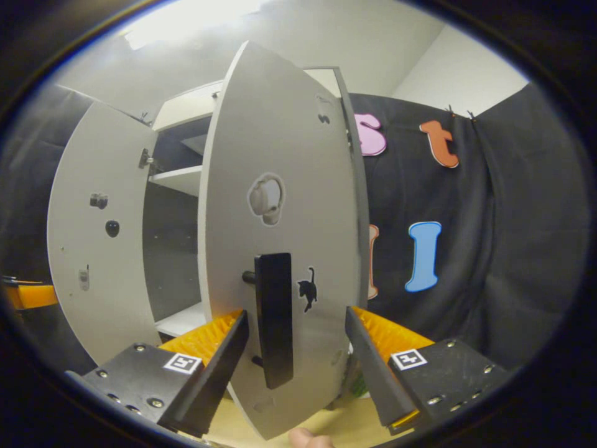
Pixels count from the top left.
Question: Which is at less depth: the point at (436, 116) or the point at (150, 217)? Reply in plain English.
Answer: The point at (150, 217) is nearer.

Question: distance camera the point at (374, 239)
Reply in plain English.
Answer: About 0.701 meters.

Question: What depth would a depth sensor at the camera report for the point at (421, 139)? Reply in plain English.
Answer: 0.666 meters.

